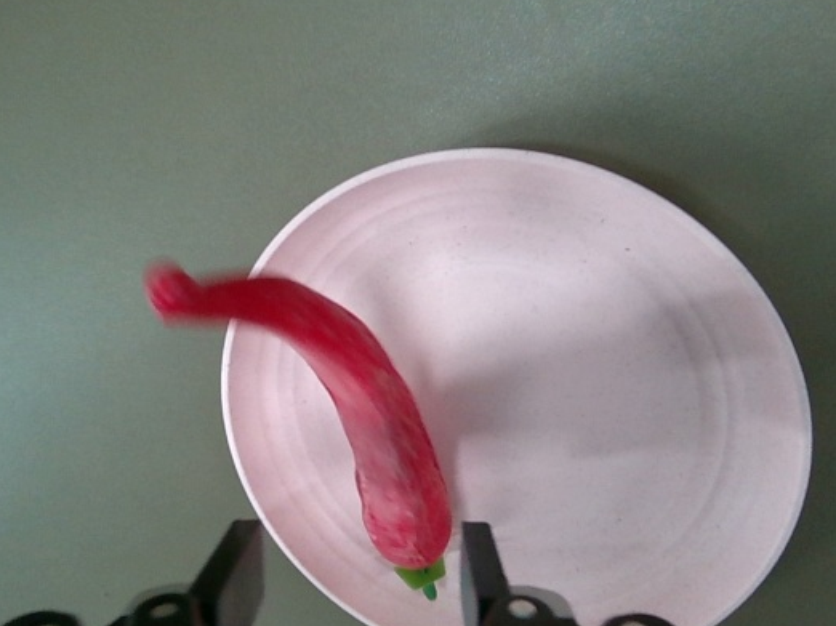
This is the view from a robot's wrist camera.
Is the pink plate at 602,377 rightward of where the gripper currently is? -> Yes.
Current distance from fingertips to the red chili pepper at 346,393? (in centimetres) -> From the fingertips, the distance to the red chili pepper at 346,393 comes to 5.1 cm.
2.9 cm forward along the gripper axis — would that still leave it short of the pink plate at 602,377? -> Yes.
Looking at the wrist camera feed, what's the up/down separation between the pink plate at 602,377 and the gripper's pointing line? (in centimetres) -> The TCP, moving up or down in the tool frame to center on the pink plate at 602,377, needs to go 3.9 cm up.
